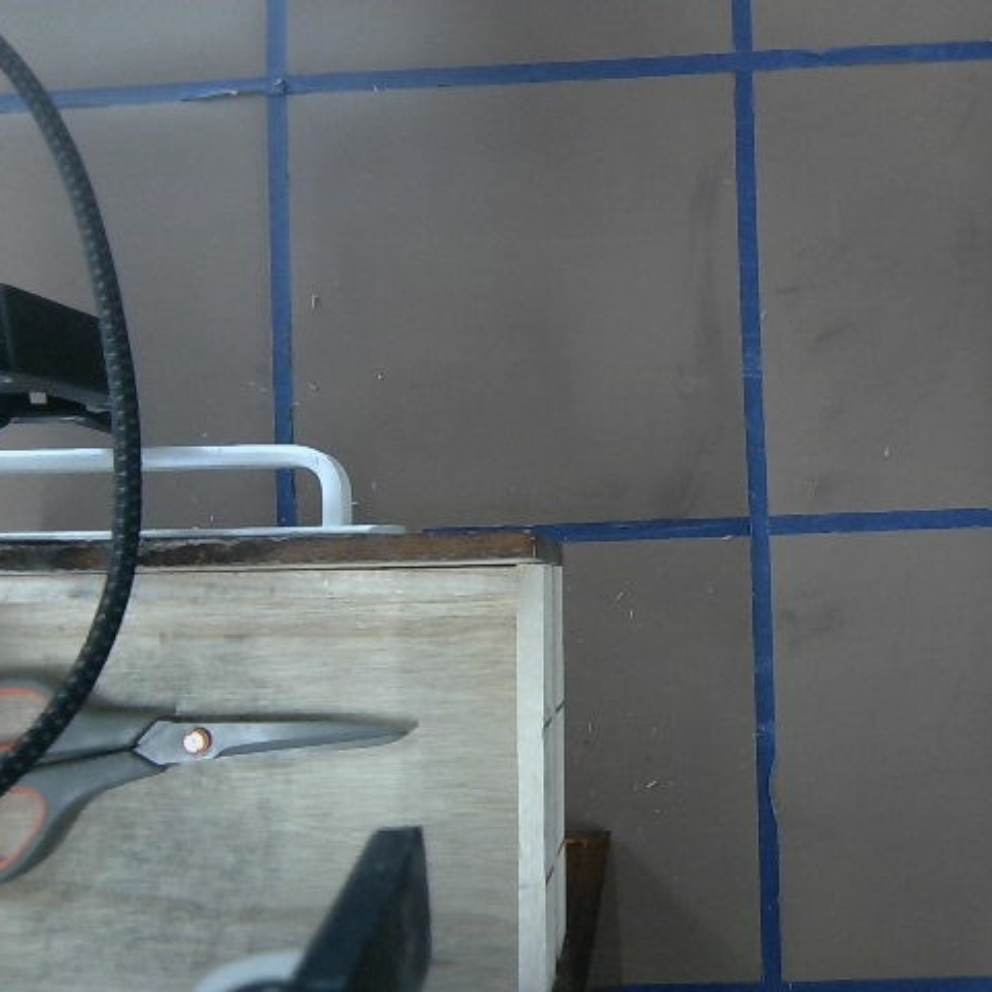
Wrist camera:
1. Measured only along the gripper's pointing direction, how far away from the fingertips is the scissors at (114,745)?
About 20.0 centimeters along the axis.
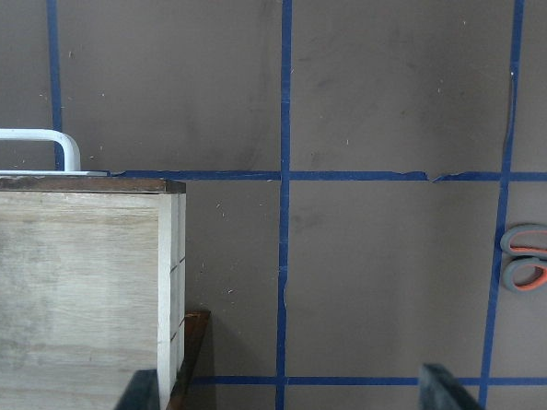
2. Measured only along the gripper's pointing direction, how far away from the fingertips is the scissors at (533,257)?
About 31.3 centimeters along the axis.
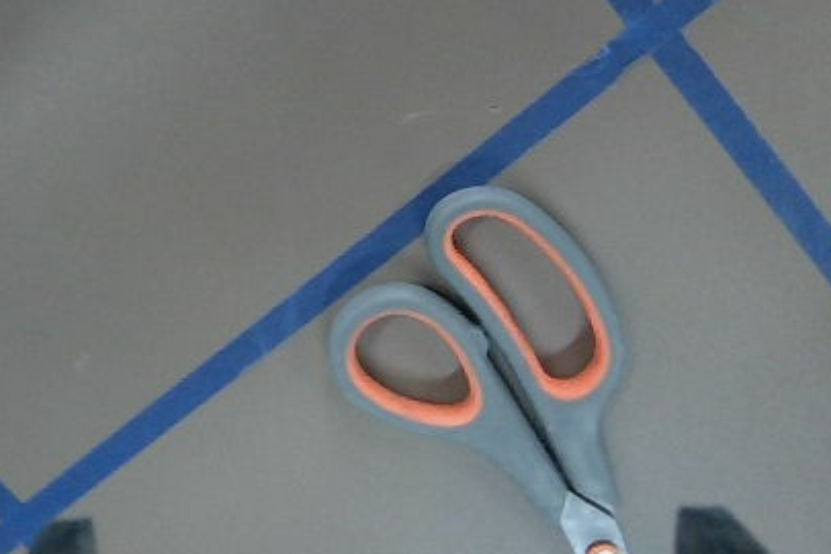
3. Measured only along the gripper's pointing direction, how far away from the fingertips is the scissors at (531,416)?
About 11.8 centimeters along the axis.
